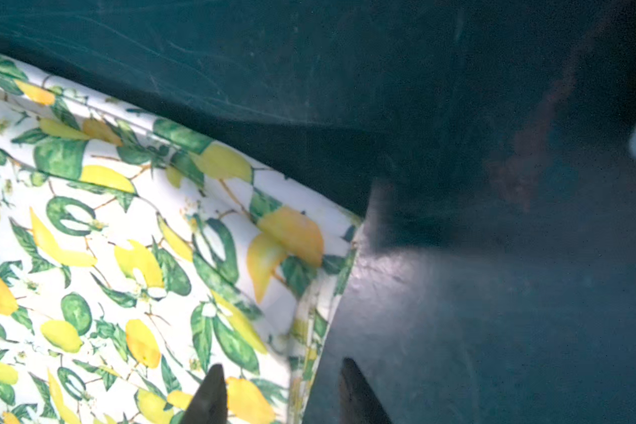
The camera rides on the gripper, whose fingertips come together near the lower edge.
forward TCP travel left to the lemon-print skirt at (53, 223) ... 6 centimeters
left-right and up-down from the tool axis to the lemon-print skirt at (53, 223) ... 9 centimeters left and 2 centimeters up
